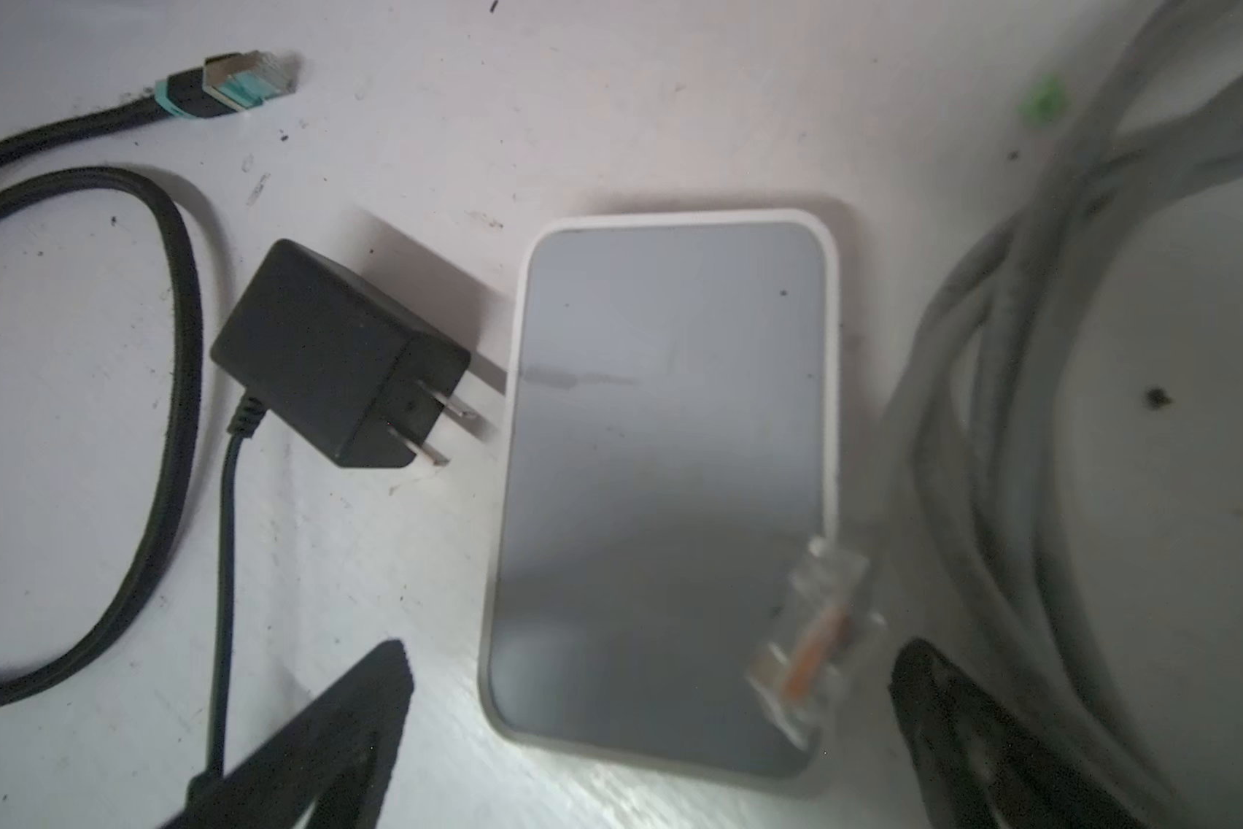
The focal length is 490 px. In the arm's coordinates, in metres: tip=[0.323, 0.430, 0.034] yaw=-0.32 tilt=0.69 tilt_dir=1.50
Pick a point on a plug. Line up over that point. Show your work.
Plug: pixel (347, 365)
Going straight down, the gripper lands at: (649, 664)
Offset right in the picture ≈ -0.072 m
Offset up in the picture ≈ 0.058 m
Picture right, in the arm's axes = (cos(yaw), sin(yaw)) = (cos(-0.32), sin(-0.32)) = (0.949, -0.315)
Picture up, in the arm's axes = (-sin(yaw), cos(yaw)) = (0.315, 0.949)
Move = offset right × picture right + offset up × picture up = -0.072 × (0.949, -0.315) + 0.058 × (0.315, 0.949) = (-0.050, 0.078) m
Goal = tip + move = (0.323, 0.430) + (-0.050, 0.078) = (0.273, 0.508) m
Distance to move = √((-0.050)² + 0.078²) = 0.093 m
Lined up to begin with (within 0.02 m)? 0.093 ≥ 0.02, so no
